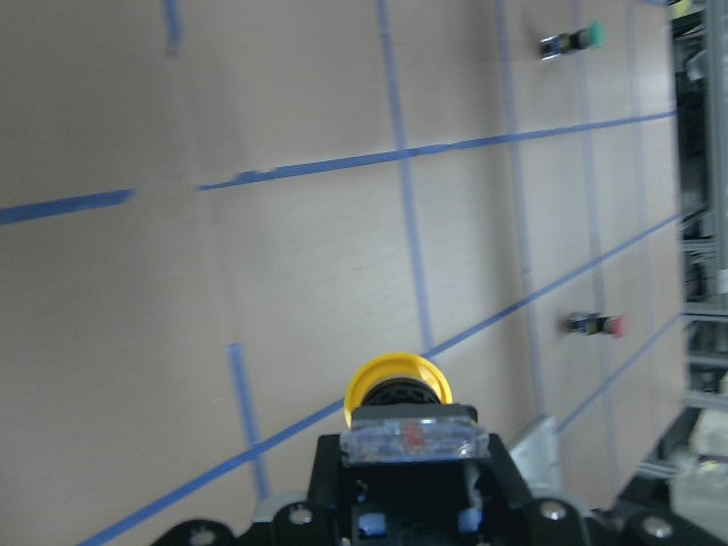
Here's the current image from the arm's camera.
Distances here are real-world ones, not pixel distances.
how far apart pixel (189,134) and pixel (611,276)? 85.7 cm.
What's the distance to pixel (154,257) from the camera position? 41.2 cm.
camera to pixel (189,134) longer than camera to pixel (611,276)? No.
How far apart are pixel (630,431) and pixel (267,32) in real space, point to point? 104.6 cm.
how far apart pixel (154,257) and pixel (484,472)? 34.5 cm.
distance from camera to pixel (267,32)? 48.0 cm.
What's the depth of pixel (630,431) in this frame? 110.0 cm.
